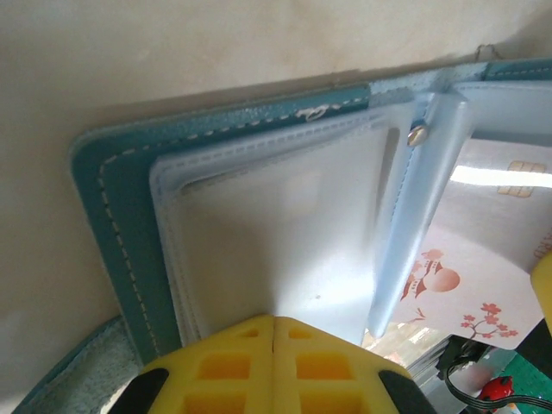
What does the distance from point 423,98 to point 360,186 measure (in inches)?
1.05

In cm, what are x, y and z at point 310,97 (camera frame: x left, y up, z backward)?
(-0.8, 2.1, -6.5)

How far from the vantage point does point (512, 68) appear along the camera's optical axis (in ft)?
0.303

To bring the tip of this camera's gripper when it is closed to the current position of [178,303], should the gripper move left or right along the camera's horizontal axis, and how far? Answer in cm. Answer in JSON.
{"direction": "left", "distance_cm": 2.1}

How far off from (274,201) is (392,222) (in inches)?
1.97

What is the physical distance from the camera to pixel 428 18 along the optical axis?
7.4 centimetres

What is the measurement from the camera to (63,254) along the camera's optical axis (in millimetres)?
58

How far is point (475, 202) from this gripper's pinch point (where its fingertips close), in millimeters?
74

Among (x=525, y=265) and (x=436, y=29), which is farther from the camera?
(x=525, y=265)

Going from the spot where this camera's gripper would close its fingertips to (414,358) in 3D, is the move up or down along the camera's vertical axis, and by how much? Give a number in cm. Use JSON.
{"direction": "down", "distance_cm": 7.1}

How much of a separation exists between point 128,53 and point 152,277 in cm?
4.1

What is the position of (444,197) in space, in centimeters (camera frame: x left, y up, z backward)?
(-5.4, 0.4, -10.5)

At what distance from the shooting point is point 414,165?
9.4 centimetres

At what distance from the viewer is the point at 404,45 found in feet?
0.243

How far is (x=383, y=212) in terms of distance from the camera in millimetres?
97

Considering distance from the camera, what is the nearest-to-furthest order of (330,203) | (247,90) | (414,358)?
(247,90), (330,203), (414,358)

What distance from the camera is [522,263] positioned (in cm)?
11.3

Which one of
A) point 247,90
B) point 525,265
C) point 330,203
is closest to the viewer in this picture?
point 247,90

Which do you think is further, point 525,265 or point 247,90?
point 525,265

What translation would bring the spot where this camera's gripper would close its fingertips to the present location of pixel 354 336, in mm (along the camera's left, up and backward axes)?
(-32, -15, -38)

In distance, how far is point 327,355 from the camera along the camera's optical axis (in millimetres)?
72

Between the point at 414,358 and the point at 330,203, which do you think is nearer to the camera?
the point at 330,203

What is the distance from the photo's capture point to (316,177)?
7.5cm

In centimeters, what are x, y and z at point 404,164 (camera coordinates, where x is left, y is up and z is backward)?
(-3.6, 1.2, -9.2)

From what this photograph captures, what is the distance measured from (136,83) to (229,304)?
0.053 meters

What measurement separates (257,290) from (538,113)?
0.087 m

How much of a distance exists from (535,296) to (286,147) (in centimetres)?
11.4
